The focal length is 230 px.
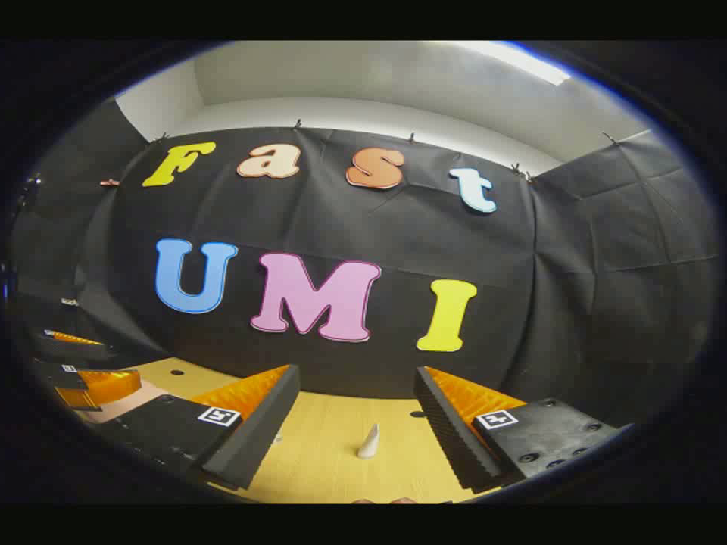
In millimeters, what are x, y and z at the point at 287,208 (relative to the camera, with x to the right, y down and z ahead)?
(-236, -233, 668)

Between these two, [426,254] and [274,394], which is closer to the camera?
[274,394]

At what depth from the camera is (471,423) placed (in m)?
0.064

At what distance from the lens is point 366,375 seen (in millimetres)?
674

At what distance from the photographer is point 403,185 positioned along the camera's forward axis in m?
0.712

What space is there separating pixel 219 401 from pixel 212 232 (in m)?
0.748

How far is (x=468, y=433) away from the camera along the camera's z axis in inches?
2.27

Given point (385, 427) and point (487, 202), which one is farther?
point (487, 202)

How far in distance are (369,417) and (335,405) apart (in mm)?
130

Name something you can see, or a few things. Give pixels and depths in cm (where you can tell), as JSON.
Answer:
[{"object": "white tube", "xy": [369, 441], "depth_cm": 36.2}, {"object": "pink suitcase", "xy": [121, 404]}]

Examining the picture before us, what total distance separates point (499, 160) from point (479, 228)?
545mm

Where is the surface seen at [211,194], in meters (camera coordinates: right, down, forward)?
(-0.540, -0.339, 0.634)

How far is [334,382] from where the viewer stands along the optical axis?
0.666 metres

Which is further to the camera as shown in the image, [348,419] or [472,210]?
[472,210]

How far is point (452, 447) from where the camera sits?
60 mm

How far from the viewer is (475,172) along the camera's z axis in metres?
0.750

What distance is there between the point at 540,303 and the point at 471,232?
0.444 meters

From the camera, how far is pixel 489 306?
71.2cm
